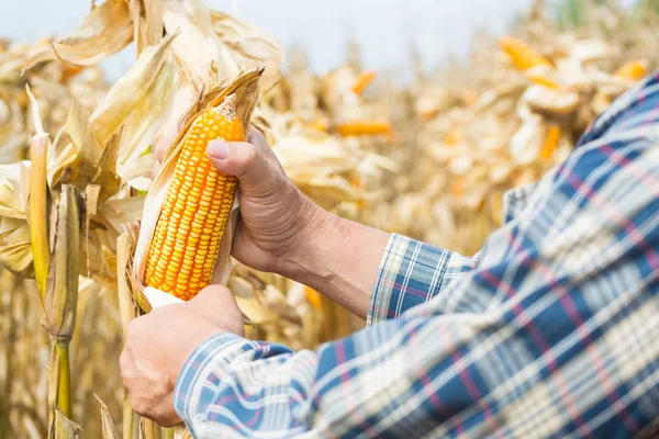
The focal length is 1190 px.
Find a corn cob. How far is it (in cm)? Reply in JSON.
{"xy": [193, 209], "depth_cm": 109.2}
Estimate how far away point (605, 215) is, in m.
0.82
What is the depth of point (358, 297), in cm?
128.1
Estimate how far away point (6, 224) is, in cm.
126.0
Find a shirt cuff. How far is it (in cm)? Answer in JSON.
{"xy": [204, 373], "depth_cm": 91.4}
